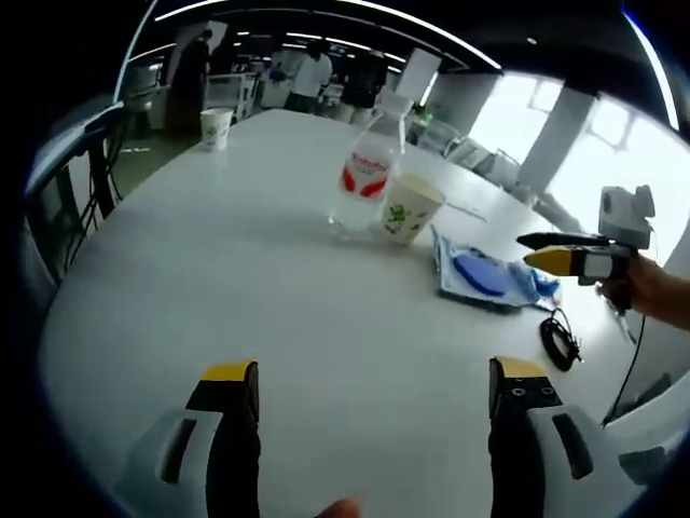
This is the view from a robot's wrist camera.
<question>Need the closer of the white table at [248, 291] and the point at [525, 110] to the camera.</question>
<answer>The white table at [248, 291] is closer.</answer>
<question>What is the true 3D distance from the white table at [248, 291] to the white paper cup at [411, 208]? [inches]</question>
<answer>About 7.8 in apart.</answer>
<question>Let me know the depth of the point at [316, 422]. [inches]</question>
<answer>That's 5.0 in.</answer>
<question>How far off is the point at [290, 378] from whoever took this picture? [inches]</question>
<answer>Approximately 5.7 in.</answer>
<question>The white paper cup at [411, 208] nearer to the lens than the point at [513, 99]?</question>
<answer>Yes.</answer>
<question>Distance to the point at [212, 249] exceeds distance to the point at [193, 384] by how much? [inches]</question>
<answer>Around 3.4 in deeper.</answer>
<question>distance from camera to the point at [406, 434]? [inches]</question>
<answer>5.4 in, roughly.</answer>
